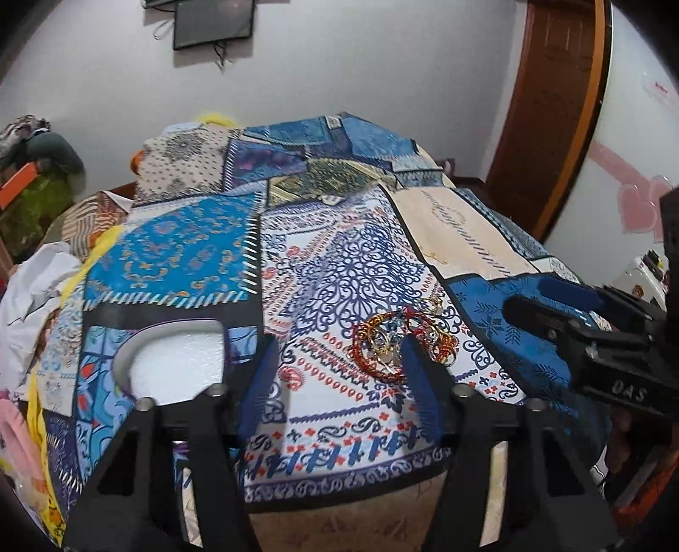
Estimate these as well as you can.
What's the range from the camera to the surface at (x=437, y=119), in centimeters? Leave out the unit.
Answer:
151.5
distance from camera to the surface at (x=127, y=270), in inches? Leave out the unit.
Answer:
8.5
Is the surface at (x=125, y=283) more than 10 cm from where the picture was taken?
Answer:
Yes
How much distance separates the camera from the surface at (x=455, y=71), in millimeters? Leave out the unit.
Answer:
1244
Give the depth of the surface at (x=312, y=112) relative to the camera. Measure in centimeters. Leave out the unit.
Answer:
127.1
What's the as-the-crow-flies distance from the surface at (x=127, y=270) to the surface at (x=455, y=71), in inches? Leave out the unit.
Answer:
78.7
